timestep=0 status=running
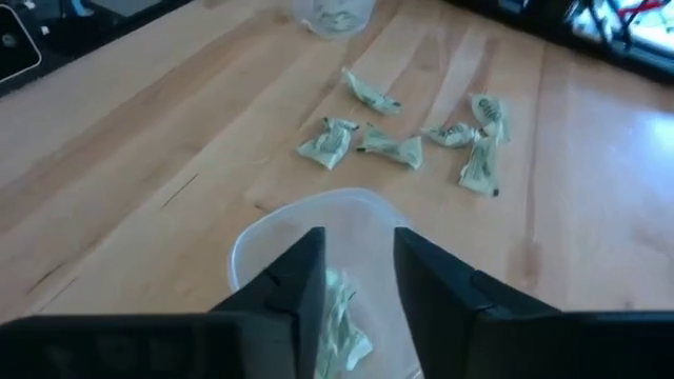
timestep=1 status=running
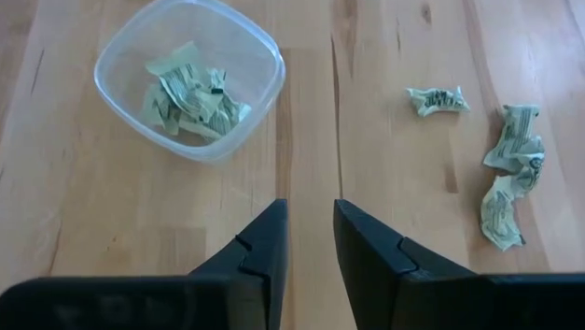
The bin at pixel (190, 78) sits 19cm from the camera.
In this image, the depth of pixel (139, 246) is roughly 18cm.
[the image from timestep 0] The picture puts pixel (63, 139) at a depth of 22cm.
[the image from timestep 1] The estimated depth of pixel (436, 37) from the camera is 25cm.
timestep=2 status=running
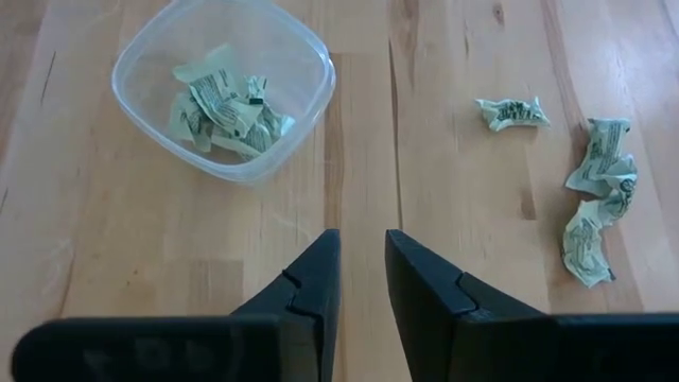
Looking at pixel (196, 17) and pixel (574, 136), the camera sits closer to pixel (196, 17).
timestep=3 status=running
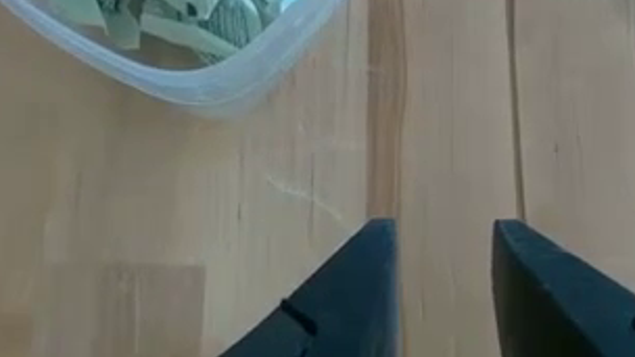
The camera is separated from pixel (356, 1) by 20cm.
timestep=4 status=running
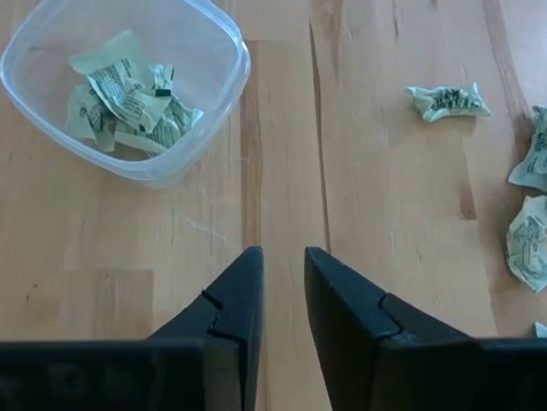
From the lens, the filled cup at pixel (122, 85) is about 17cm away.
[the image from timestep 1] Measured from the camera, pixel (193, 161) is 20cm away.
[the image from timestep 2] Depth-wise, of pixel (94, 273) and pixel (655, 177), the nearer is pixel (94, 273).
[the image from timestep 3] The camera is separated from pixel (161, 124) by 20cm.
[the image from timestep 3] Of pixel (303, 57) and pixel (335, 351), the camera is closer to pixel (335, 351).
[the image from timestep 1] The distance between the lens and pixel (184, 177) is 20cm.
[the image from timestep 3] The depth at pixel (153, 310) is 19cm.
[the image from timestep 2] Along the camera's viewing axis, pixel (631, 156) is 21cm out.
